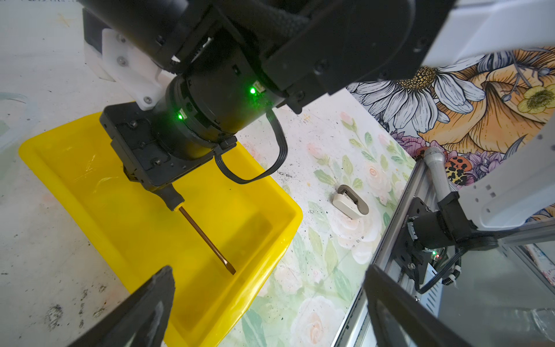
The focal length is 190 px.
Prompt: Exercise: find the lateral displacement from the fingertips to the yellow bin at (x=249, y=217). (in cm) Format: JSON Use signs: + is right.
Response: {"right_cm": -3.1}

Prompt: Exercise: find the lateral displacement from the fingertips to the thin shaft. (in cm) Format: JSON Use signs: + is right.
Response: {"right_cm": -5.2}

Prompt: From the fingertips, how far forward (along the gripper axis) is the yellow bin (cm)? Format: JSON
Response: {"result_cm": 17.5}

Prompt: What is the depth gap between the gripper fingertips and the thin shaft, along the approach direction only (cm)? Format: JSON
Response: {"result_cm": 11.2}

